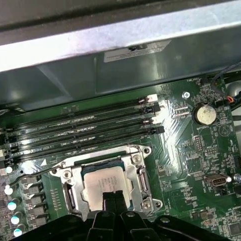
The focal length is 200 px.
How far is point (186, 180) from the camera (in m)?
0.202
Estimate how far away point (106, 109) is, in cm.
19.8
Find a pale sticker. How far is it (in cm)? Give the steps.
Pixel: (135, 52)
Opposite edges: (104, 57), (168, 44)
Size in the image = √((168 - 104)² + (57 - 44)²) = 65 px
Actual size ≈ 3.0 cm
Distance = focal length · actual size / size in the image = 200 · 3.0 / 65 = 9.2 cm
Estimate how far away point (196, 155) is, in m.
0.203
